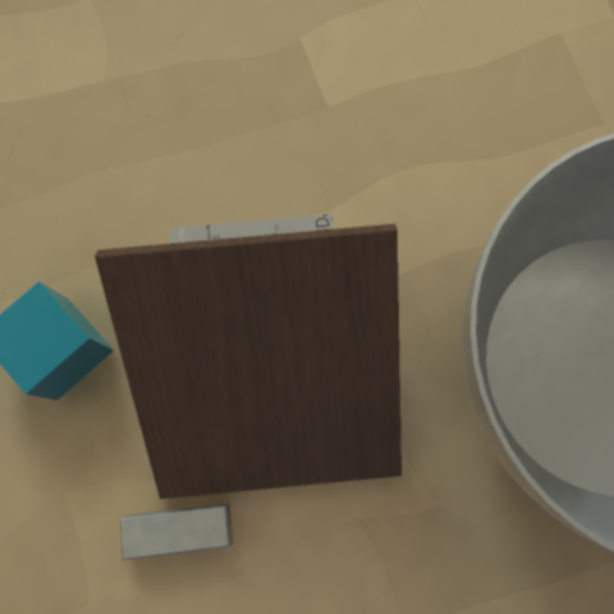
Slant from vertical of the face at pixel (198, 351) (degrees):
48 deg
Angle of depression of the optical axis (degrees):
78 deg
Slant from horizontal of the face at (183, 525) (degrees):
0 deg
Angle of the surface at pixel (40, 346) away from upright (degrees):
90 deg
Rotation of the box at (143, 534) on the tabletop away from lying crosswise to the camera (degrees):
7 deg
